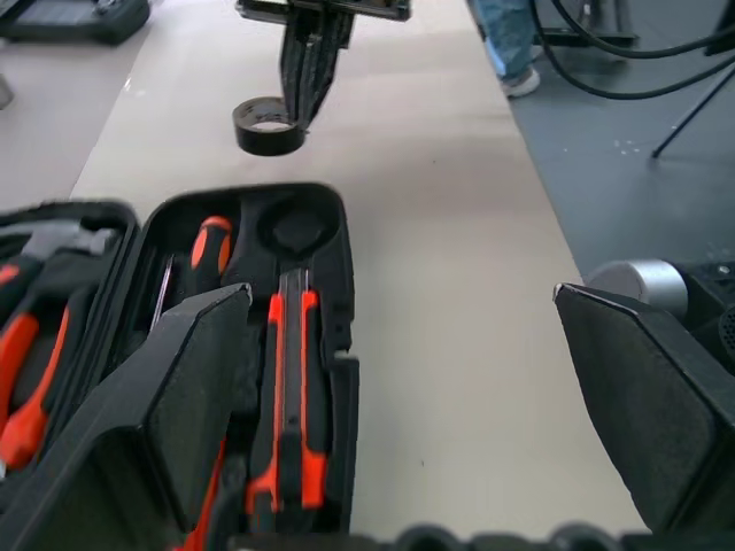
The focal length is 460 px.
- The point at (433, 534) is how far from the camera? Report lengths in millimetres.
- I'd say 54mm.
- In this picture, how far from the camera is the point at (15, 342)? Report lengths in millimetres.
- I'd estimate 253mm.
- Could you tell me how far apart the point at (15, 342) and the point at (447, 355) really are? Report lengths in millimetres.
- Looks like 244mm.
